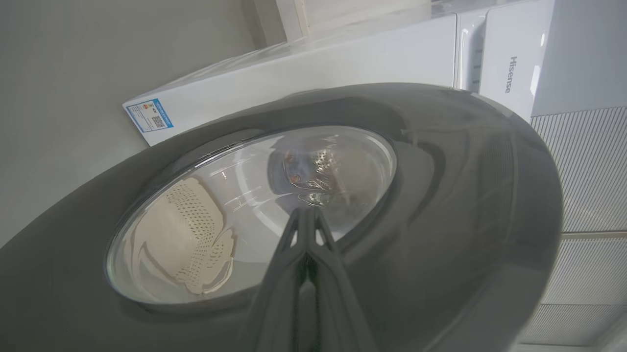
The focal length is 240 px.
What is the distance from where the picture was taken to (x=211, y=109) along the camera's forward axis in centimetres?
49.6

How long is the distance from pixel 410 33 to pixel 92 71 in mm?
623

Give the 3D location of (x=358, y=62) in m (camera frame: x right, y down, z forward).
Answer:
(0.069, -0.164, 0.361)

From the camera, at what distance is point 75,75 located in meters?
0.458

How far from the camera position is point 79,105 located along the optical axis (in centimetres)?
46.0

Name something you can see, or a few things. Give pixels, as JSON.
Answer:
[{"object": "ribbed panel", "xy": [588, 171]}]

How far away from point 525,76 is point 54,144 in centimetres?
79.0

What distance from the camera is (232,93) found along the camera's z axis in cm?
45.5

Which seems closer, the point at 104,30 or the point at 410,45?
the point at 410,45

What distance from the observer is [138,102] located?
0.533 m

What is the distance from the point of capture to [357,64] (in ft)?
1.191

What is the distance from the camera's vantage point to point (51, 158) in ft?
1.348

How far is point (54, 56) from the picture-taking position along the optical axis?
1.399ft

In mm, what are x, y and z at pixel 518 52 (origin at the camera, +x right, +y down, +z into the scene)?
(280, -162, 313)

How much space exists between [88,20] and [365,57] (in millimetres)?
598

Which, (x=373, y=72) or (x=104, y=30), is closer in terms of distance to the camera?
(x=373, y=72)

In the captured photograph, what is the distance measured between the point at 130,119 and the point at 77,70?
0.436 feet
